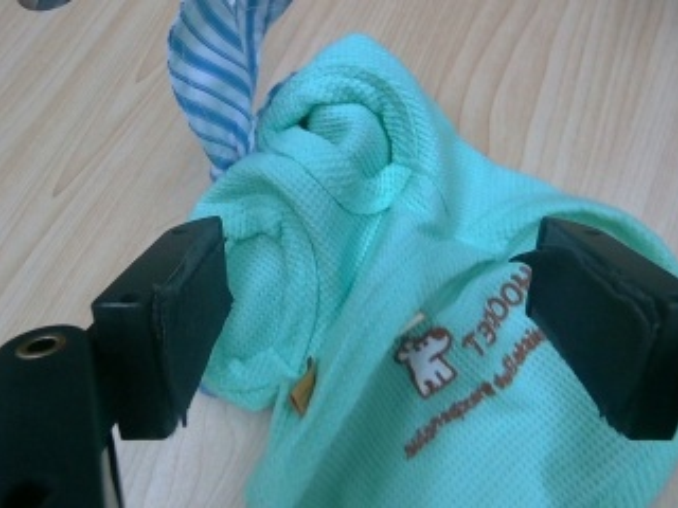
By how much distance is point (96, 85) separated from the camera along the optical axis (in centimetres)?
25.7

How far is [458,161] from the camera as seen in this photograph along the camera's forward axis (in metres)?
0.202

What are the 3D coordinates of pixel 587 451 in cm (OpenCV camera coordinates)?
(8.9, 7.0, 16.1)

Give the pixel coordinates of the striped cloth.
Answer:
(215, 73)

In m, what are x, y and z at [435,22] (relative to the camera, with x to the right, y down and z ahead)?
(0.051, -0.122, 0.240)

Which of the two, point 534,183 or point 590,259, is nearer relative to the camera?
point 590,259

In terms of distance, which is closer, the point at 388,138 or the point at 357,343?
the point at 357,343

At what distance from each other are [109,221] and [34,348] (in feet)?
0.566

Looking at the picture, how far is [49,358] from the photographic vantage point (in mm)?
67

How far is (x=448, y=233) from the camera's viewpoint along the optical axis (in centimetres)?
18.4

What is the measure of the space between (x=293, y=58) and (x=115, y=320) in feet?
0.690

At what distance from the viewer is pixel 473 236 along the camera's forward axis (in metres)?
0.189

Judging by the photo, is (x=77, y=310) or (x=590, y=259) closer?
(x=590, y=259)

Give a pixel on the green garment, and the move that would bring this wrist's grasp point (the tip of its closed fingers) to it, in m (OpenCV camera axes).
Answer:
(373, 276), offset (0.001, 0.006, 0.051)

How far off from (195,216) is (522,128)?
0.152 m

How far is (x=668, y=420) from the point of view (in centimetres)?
7.2

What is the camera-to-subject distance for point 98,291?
8.47 inches

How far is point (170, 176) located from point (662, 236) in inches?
8.87

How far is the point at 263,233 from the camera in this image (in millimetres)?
190
